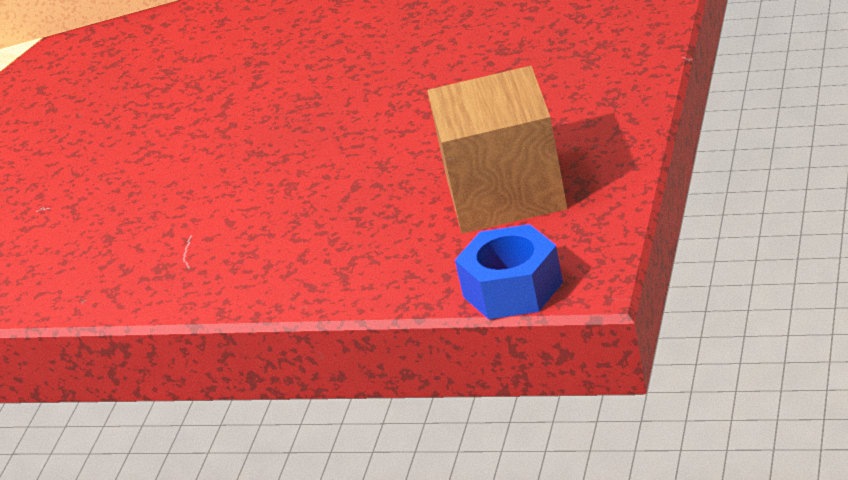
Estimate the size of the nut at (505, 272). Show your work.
Actual span ≈ 2.9 cm
Opposite edges: (459, 279), (559, 264)
Span in the image = sqrt((559 - 459)^2 + (279 - 264)^2) = 101 px
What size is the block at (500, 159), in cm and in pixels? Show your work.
Actual span ≈ 4.6 cm
Opposite edges: (481, 77), (515, 220)
Span in the image = sqrt((515 - 481)^2 + (220 - 77)^2) = 147 px
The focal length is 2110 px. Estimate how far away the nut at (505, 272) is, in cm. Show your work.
Depth = focal length * actual span / span in the image = 2110 * 2.9 / 101 = 60.6 cm
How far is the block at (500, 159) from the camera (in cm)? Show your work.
Depth = focal length * actual span / span in the image = 2110 * 4.6 / 147 = 66.0 cm
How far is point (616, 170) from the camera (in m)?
0.66
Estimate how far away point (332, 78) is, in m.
0.74
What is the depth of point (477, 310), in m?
0.61
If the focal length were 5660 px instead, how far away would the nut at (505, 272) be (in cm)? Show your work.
Depth = focal length * actual span / span in the image = 5660 * 2.9 / 101 = 162.5 cm
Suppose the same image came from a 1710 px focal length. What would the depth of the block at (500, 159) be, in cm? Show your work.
Depth = focal length * actual span / span in the image = 1710 * 4.6 / 147 = 53.5 cm
